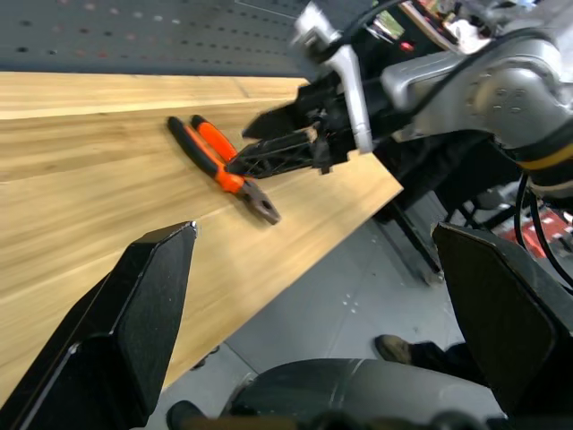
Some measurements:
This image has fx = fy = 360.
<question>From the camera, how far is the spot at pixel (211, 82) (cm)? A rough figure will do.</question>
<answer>about 48 cm</answer>
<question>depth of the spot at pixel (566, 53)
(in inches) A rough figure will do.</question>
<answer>about 9 in</answer>
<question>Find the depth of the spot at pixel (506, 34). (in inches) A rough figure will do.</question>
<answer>about 10 in</answer>
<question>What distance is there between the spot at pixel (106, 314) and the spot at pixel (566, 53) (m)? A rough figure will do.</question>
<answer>about 0.31 m</answer>
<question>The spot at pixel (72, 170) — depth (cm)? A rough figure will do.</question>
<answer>about 28 cm</answer>
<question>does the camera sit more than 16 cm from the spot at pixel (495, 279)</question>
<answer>no</answer>
